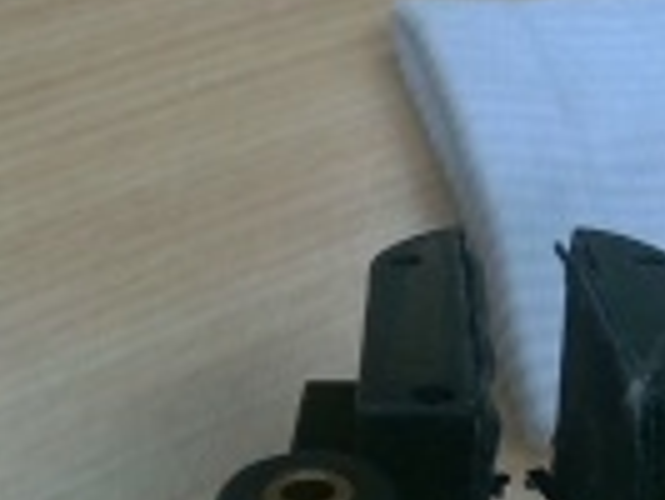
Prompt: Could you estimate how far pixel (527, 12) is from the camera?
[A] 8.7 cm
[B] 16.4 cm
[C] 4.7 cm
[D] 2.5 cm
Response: B

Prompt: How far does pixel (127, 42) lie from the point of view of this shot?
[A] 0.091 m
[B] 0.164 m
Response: B

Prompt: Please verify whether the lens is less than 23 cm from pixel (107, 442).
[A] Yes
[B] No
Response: A

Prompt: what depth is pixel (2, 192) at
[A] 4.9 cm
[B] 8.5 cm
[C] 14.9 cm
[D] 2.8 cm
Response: C

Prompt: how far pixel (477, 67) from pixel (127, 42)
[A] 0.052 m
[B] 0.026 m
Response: A

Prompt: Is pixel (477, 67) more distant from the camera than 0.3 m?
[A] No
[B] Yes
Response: A

